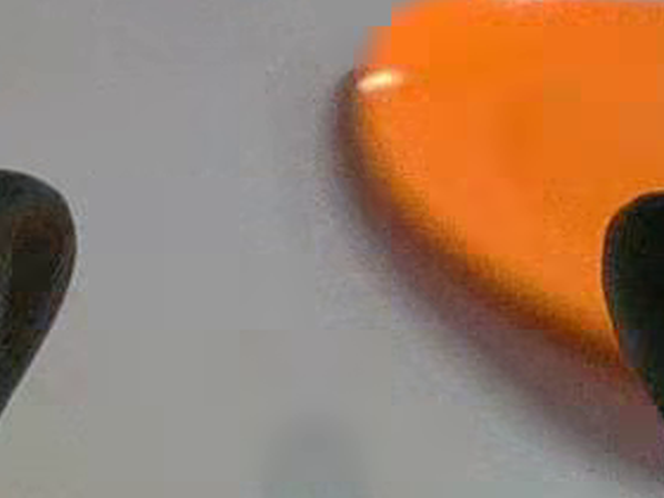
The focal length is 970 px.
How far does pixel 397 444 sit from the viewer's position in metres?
0.186

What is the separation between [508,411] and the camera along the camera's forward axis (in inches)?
7.61

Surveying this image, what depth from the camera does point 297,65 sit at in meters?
0.327

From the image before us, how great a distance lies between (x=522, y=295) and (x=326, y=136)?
9.1cm

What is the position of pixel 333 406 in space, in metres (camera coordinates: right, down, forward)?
(0.000, 0.030, 0.193)

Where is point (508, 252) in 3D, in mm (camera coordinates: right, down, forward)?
(40, 0, 227)

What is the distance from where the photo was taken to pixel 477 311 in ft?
0.707

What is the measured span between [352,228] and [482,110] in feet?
0.256

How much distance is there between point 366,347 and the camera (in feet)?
0.678

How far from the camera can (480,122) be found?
289 millimetres

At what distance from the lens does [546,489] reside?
7.02 inches

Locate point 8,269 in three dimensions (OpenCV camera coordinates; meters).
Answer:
(-0.030, 0.002, 0.089)

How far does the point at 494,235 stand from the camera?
0.233 m

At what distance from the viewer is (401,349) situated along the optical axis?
206 millimetres
